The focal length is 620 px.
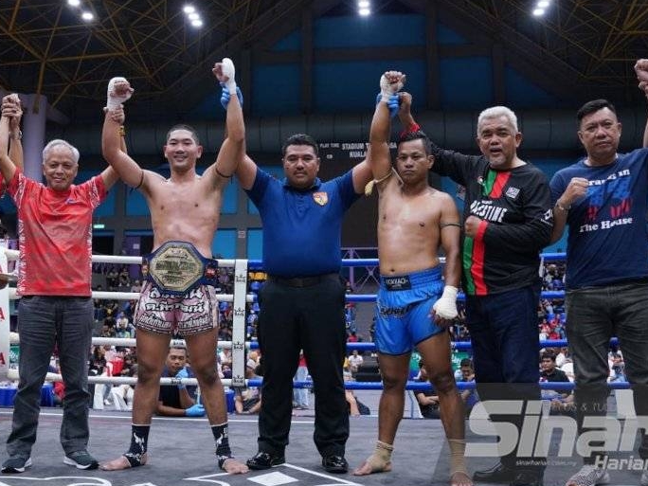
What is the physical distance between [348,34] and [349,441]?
49.0 ft

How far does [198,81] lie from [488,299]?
16023mm

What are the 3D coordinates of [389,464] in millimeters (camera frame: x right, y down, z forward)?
(290, 979, 2719)

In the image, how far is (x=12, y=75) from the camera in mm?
16509

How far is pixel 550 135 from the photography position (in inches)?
605

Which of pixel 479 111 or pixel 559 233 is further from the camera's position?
pixel 479 111

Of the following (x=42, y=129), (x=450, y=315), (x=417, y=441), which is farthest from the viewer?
(x=42, y=129)

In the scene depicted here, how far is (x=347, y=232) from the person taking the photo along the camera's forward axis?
47.9 feet

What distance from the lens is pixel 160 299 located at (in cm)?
281

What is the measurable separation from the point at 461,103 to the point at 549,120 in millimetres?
2299

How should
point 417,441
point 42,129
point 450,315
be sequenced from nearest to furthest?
1. point 450,315
2. point 417,441
3. point 42,129

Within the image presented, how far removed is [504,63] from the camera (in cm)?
1660

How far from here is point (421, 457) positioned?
119 inches

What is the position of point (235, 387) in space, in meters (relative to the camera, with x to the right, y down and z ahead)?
(-0.66, 1.08, 4.55)

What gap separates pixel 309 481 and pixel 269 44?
16.1 meters

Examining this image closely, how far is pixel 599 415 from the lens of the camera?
2.53 meters

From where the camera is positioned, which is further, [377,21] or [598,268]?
[377,21]

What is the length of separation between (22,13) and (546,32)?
12.6 m

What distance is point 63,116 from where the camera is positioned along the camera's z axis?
16.9m

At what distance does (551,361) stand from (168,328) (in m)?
4.31

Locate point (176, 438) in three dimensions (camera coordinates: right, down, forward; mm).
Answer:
(-836, 1107, 3461)

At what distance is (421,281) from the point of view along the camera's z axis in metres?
2.69

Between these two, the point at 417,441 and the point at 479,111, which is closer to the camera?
the point at 417,441
